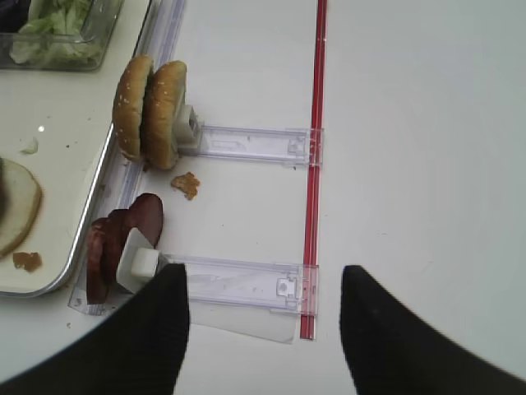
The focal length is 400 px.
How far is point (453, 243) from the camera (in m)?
0.332
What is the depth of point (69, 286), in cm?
32.1
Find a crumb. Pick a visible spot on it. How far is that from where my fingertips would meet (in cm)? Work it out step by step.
Where the fingertips would meet: at (264, 296), depth ~ 11.9 cm
Crumb: at (186, 183), depth ~ 36.1 cm
Ahead = object depth - fingertip depth = 36.1 - 11.9 = 24.2 cm
Right of the fingertips ~ -7.0 cm
Down from the fingertips ~ -3.5 cm
Total distance = sqrt(ahead**2 + right**2 + down**2) = sqrt(24.2**2 + (-7.0)**2 + (-3.5)**2) = 25.4 cm
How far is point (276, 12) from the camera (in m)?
0.456
